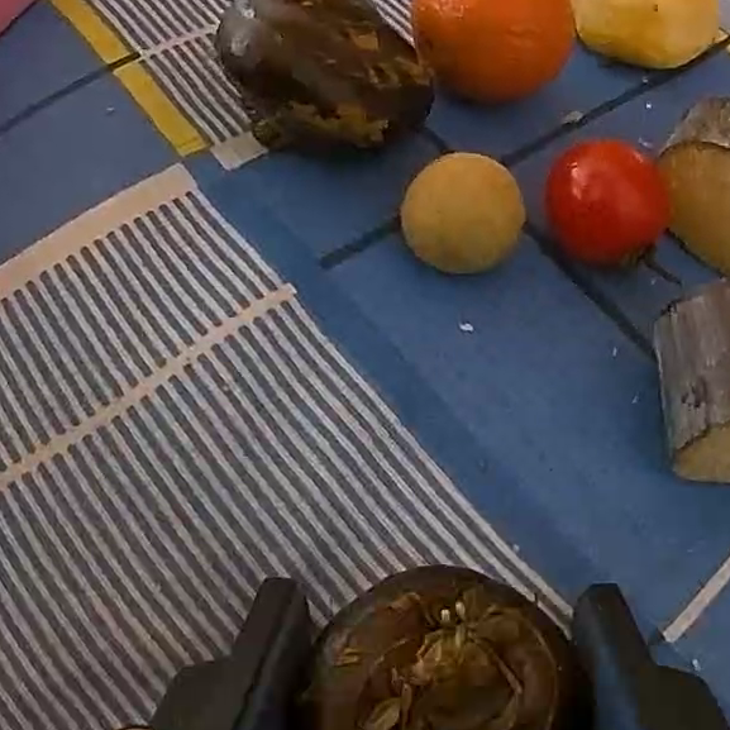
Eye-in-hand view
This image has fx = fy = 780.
From the image, the width of the red tomato @ (605, 200) is estimated at 2.6 cm.
